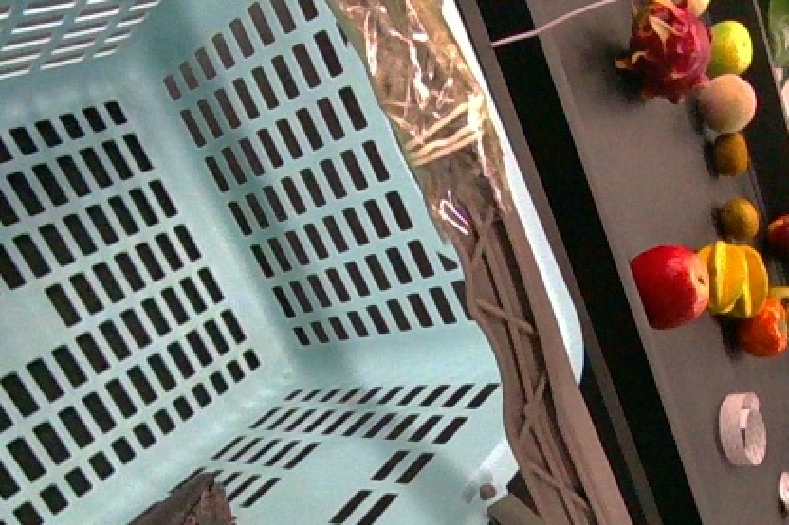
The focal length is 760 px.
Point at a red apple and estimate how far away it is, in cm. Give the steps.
Pixel: (670, 271)
Edge pixels: (660, 245), (686, 320)
Apparent size = √((686 - 660)² + (320 - 245)²) = 79 px
Physical size ≈ 9.2 cm
Depth = focal length · physical size / apparent size = 760 · 9.2 / 79 = 88.5 cm
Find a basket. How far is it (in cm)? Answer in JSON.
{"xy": [150, 260], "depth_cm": 42.5}
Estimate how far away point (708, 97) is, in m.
1.134
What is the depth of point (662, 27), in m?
0.890
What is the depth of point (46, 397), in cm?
37.4
